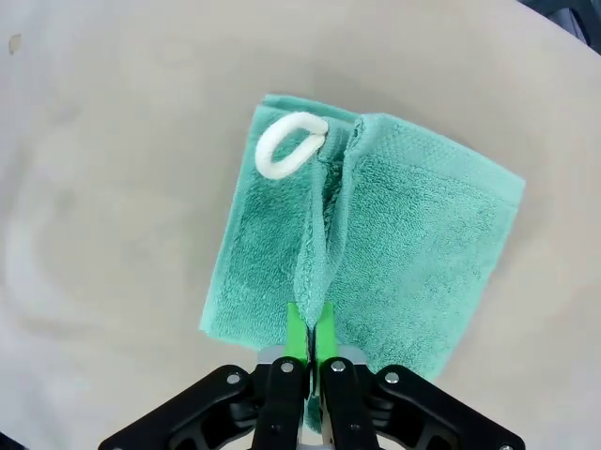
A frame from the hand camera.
Prompt: Range to the spot at pixel (457, 87)? No need to be exact.
Response: 204 mm.

Prompt: Range to the spot at pixel (439, 363)? No need to be exact.
Response: 229 mm.

Prompt: Range to the spot at pixel (374, 262)? No need to be exact.
Response: 206 mm.

Prompt: Range to the spot at pixel (258, 431)? No need to be exact.
Response: 77 mm.

Prompt: Range to the spot at pixel (313, 55)? No need to be exact.
Response: 198 mm.

Prompt: Range to the spot at pixel (397, 115)? No need to be exact.
Response: 208 mm.

Prompt: What's the depth to the spot at pixel (499, 249)? No need to be exact.
Response: 209 mm.

